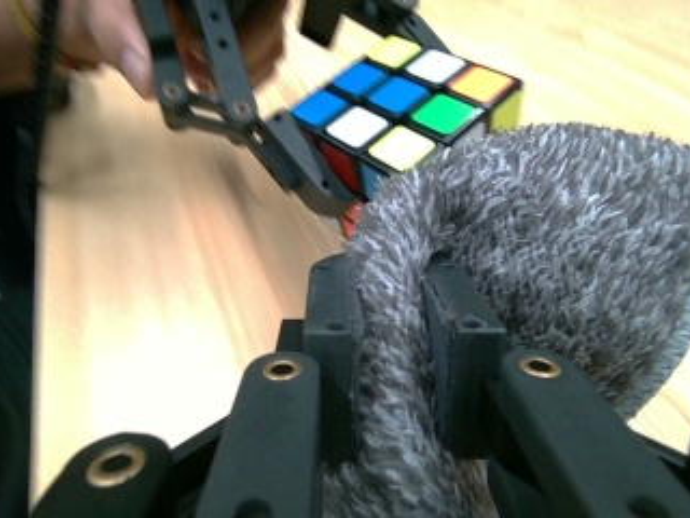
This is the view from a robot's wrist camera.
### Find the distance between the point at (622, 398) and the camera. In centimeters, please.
9.4 centimeters

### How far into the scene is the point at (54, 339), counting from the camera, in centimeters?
21.5 centimeters

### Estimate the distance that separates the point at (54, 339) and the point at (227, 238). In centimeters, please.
9.4 centimeters

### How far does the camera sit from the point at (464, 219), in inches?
3.8 inches

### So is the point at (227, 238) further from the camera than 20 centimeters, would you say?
yep

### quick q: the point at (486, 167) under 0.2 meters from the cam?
yep

